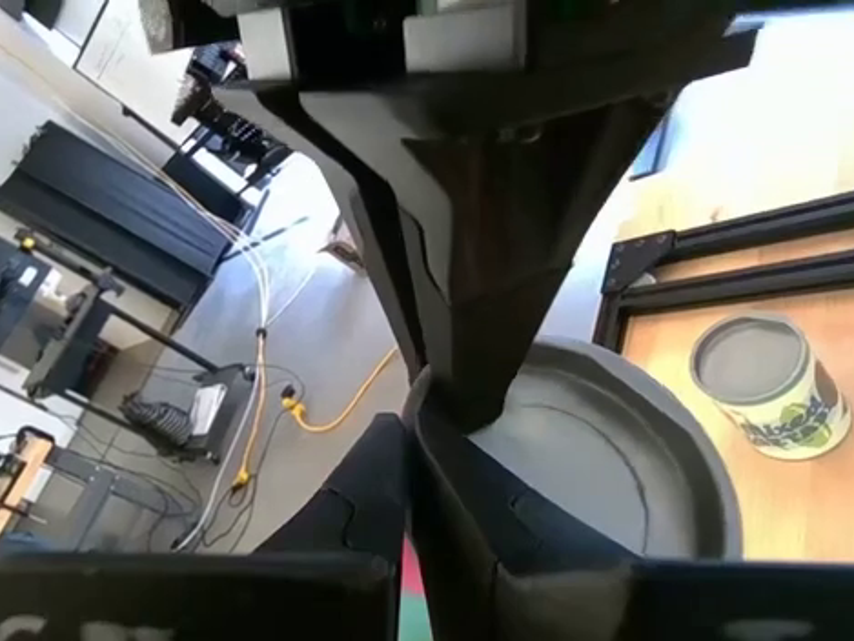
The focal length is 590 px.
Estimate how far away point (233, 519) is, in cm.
262.6
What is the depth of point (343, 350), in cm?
273.0
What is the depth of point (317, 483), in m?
2.31
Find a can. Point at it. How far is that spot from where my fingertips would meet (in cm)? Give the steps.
Where the fingertips would meet: pixel (401, 436), depth ≈ 11.0 cm
Can: pixel (756, 370), depth ≈ 35.6 cm
Forward = object depth − fingertip depth = 35.6 − 11.0 = 24.6 cm
Right of the fingertips ≈ 24.0 cm
Down from the fingertips ≈ 0.4 cm
Total distance = √(forward² + right² + down²) = √(24.6² + 24.0² + 0.4²) = 34.4 cm
